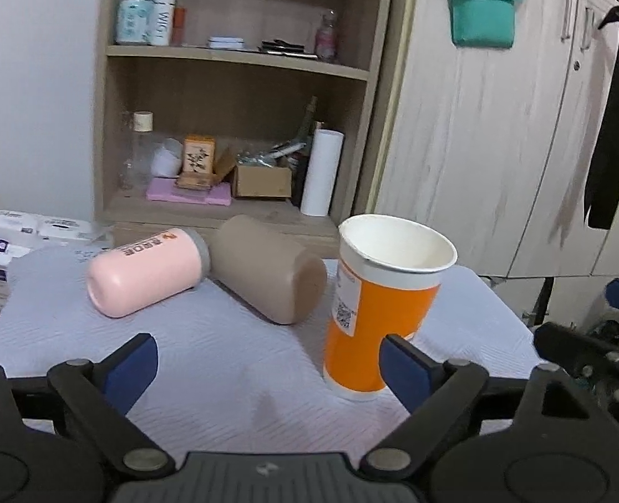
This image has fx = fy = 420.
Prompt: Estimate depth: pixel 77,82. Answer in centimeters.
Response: ~86.6 centimeters

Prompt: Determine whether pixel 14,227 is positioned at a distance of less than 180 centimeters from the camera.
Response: yep

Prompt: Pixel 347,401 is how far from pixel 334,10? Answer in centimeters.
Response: ~84.9 centimeters

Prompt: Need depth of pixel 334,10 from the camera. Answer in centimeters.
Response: ~83.5 centimeters

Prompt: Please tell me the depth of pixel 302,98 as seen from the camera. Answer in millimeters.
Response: ~936 millimeters

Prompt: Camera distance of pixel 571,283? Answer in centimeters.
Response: ~97.9 centimeters

